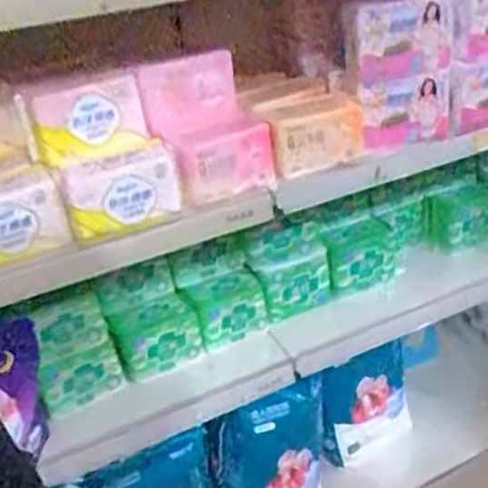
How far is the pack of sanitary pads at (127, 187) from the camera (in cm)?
97.2
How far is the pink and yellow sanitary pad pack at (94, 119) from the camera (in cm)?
99.2
